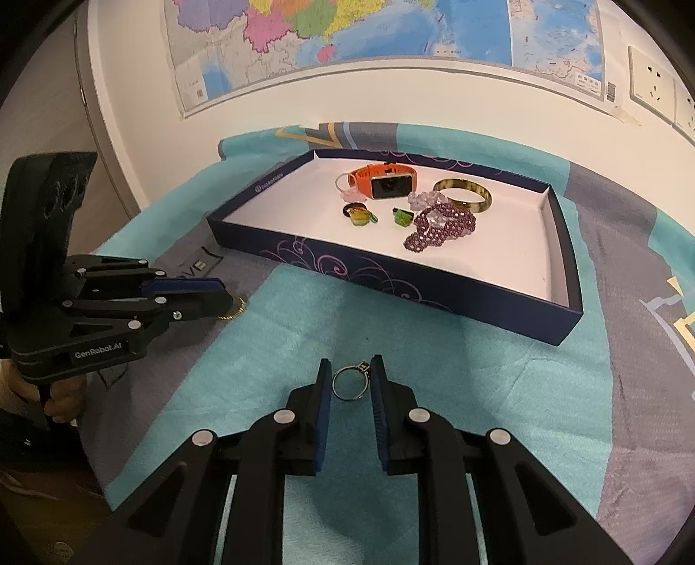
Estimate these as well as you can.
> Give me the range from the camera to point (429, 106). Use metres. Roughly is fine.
It's about 0.29 metres away.
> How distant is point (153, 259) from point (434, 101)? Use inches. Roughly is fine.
I'd say 17 inches.
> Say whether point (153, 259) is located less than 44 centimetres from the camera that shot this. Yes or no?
Yes.
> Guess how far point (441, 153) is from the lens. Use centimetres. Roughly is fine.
About 32 centimetres.
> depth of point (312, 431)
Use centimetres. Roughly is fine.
Depth: 7 centimetres.
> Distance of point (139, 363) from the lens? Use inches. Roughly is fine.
It's roughly 6 inches from the lens.
